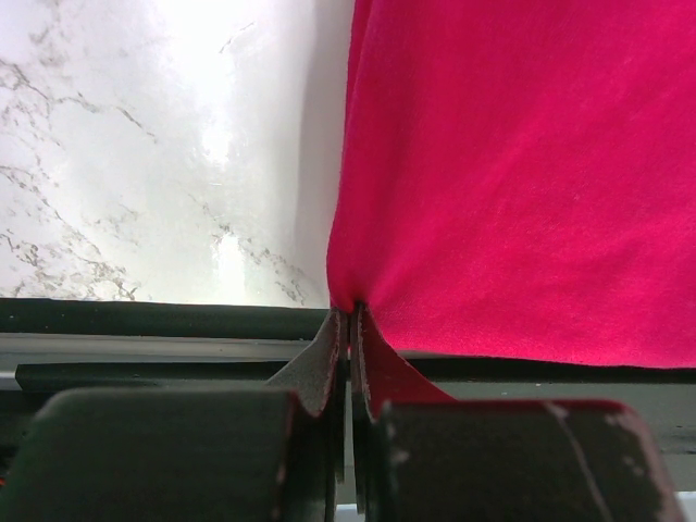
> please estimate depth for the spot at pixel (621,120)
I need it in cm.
Roughly 11.2cm.
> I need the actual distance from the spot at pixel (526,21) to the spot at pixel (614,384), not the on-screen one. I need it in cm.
About 16.9cm, straight-line.
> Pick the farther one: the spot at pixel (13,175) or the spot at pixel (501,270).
That's the spot at pixel (501,270).
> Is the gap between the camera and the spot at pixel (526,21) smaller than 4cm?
No.
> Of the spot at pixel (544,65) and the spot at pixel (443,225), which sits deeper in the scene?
The spot at pixel (443,225).
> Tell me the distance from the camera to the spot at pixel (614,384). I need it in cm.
It's about 19.3cm away.
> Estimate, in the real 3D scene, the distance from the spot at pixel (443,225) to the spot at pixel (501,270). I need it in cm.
Roughly 2.8cm in a straight line.
